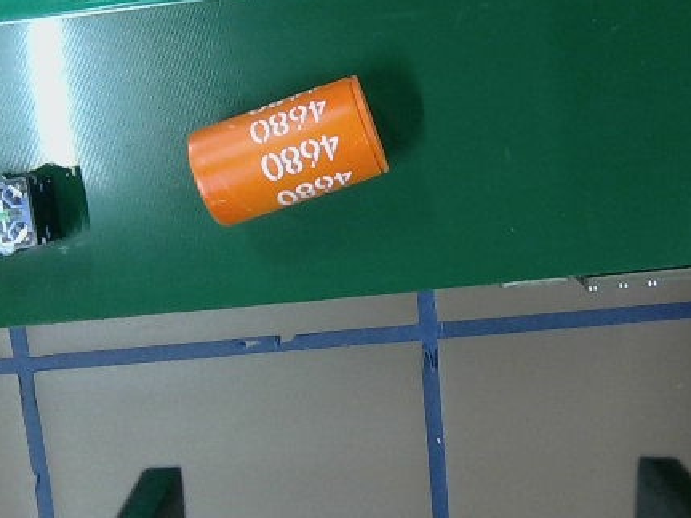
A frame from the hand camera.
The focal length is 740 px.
Working rightmost-first in the camera view, which should be grasped before the other, the glossy dark-green conveyor belt at x=554, y=115 or the smooth orange cylinder at x=288, y=154?
the glossy dark-green conveyor belt

If this photo were flipped left-to-right, on which side would the glossy dark-green conveyor belt at x=554, y=115 appear, left or right?
left

